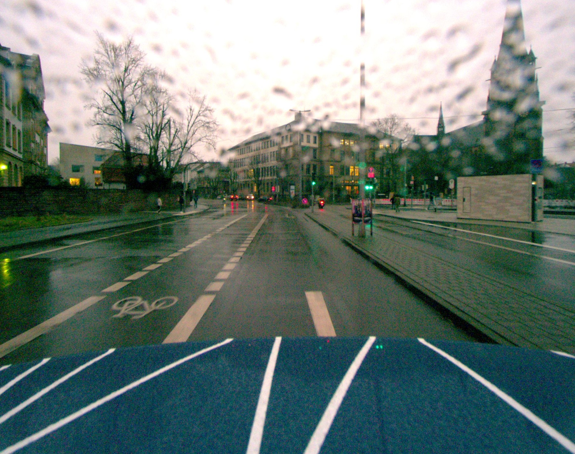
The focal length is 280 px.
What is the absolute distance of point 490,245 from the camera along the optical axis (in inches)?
693

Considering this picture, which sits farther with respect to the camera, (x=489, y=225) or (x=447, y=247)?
(x=489, y=225)

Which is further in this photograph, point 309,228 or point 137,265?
point 309,228

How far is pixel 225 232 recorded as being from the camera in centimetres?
1349

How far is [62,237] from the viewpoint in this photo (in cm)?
1164

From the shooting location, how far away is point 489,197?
57.0 ft

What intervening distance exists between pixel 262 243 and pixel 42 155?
5725cm

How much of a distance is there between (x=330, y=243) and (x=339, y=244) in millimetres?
438

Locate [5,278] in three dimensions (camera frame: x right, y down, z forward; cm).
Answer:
(-634, 114, 617)

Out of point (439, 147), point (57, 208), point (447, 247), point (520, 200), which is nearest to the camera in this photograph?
point (447, 247)

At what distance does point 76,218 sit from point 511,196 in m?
27.6

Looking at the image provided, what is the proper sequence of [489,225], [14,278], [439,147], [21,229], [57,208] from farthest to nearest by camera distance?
[439,147]
[57,208]
[489,225]
[21,229]
[14,278]

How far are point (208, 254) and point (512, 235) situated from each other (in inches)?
690

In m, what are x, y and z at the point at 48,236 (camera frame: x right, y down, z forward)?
(-10.31, 0.38, 11.75)

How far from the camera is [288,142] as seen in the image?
7533 centimetres

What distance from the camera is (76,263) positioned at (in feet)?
24.5

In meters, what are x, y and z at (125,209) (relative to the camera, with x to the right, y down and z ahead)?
(-16.09, -1.77, 26.97)

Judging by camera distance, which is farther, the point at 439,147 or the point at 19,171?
the point at 439,147

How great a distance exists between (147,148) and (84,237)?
25.4m

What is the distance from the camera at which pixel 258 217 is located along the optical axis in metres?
22.0

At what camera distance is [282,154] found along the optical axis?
256ft

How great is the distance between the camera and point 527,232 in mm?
16130

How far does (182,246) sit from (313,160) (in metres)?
70.3
